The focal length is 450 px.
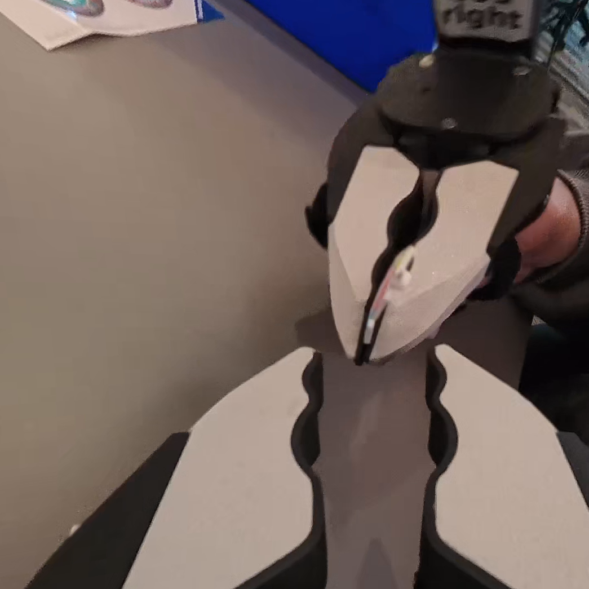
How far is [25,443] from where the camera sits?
0.582 feet

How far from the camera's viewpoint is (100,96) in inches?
12.08

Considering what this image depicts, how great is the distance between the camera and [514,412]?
8.8 centimetres

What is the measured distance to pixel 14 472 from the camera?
0.170 meters

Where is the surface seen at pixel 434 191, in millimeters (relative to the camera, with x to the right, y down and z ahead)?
(55, -37, 176)

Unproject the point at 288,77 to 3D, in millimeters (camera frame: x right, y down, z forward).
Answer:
(3, -158, 396)

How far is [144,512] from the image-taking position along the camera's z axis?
0.248 ft

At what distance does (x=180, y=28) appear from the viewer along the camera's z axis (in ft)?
1.249

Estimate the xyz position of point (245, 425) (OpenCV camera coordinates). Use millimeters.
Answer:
(-9, 28, 95)

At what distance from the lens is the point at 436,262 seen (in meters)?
0.157

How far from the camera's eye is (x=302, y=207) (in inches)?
12.23

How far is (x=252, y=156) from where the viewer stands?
32.3 centimetres
